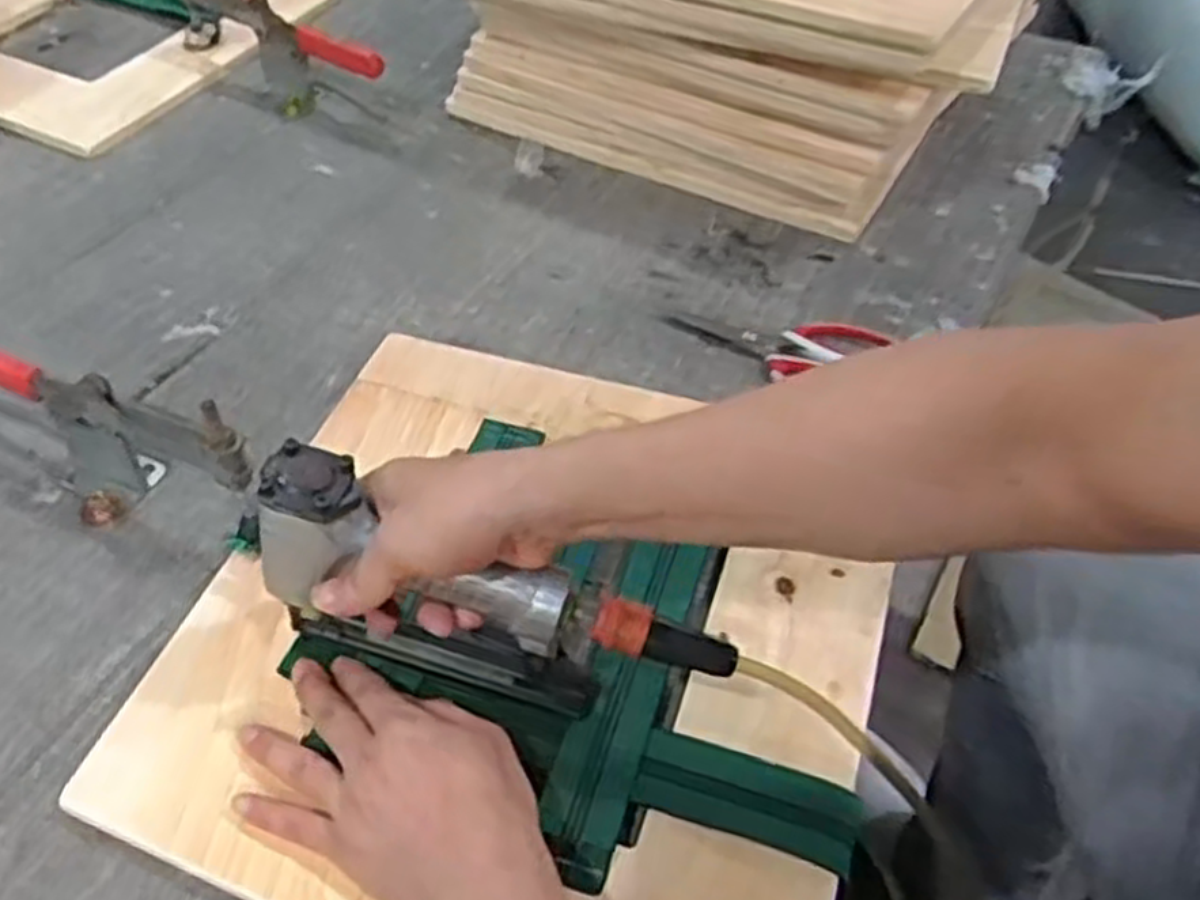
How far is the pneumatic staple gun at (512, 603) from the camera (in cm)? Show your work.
Edge pixels: (274, 452), (732, 675)
True size ≈ 28.1 cm
Apparent size = √((732 - 274)² + (675 - 452)²) = 509 px
Focal length ≈ 1020 px
Depth = focal length · true size / apparent size = 1020 · 28.1 / 509 = 56.3 cm
